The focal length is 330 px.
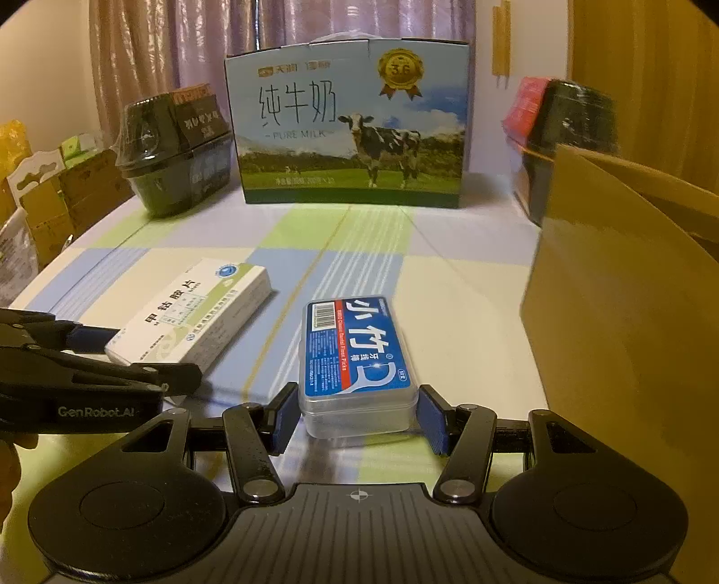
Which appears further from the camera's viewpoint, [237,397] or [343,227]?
[343,227]

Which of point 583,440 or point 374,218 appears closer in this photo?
point 583,440

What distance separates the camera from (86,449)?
0.483ft

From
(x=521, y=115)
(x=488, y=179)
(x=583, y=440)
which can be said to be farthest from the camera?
(x=488, y=179)

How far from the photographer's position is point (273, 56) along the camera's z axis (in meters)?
0.278

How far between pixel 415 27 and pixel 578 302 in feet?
4.078

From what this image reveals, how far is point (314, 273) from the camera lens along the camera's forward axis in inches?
10.89

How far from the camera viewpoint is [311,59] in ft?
0.913

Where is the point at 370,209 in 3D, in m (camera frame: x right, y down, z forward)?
(0.015, -0.116, 0.375)

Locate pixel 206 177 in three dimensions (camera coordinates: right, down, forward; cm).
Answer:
(-21.2, -18.8, 41.5)

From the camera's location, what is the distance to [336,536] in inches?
1.81

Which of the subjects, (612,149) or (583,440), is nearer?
(583,440)

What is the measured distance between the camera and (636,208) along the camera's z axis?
8.6 centimetres

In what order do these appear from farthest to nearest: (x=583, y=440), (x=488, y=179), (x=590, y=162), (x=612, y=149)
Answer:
1. (x=488, y=179)
2. (x=612, y=149)
3. (x=590, y=162)
4. (x=583, y=440)

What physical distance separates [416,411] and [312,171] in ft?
1.041

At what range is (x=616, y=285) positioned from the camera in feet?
0.341

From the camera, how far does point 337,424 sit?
134 mm

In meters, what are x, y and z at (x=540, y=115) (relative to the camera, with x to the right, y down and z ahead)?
(0.190, -0.203, 0.270)

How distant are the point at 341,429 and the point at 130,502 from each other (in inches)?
3.99

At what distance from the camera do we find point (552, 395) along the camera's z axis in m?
0.161

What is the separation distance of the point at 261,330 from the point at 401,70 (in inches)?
11.11

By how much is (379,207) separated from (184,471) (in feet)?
1.179

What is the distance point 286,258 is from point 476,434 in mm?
250
